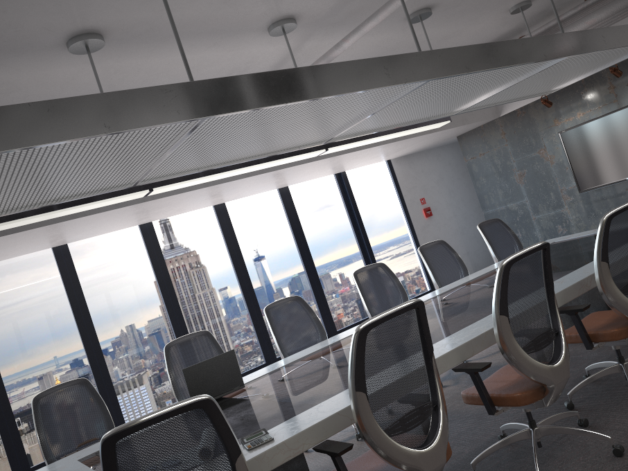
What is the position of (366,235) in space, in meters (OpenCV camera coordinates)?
(0.88, -0.01, 10.36)

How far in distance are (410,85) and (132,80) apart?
2.51 meters

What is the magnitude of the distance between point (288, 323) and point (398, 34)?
10.8 ft

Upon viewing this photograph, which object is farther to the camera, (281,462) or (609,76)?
(609,76)

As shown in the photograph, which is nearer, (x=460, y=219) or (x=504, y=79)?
(x=504, y=79)

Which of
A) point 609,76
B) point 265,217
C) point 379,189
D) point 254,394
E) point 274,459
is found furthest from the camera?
point 379,189

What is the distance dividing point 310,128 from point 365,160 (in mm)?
5339

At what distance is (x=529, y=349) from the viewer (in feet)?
10.3

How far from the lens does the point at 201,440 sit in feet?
7.26

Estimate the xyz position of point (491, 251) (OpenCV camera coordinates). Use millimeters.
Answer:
(1949, 171, 6738)

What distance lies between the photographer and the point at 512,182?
9981 millimetres

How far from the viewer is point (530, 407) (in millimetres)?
3289

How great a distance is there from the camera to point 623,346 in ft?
15.7

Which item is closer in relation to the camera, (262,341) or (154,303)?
(154,303)

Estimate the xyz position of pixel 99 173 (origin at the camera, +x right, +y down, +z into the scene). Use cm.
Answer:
(-125, -36, 358)

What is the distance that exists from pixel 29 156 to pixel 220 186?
14.6ft

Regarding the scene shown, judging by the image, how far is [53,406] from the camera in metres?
4.29

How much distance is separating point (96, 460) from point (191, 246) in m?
5.36

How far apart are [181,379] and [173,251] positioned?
13.3 feet

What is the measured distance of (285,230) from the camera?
9.65m

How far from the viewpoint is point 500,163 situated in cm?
1008

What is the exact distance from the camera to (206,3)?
14.0 feet

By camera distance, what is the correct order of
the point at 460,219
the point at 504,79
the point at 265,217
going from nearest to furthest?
the point at 504,79 → the point at 265,217 → the point at 460,219
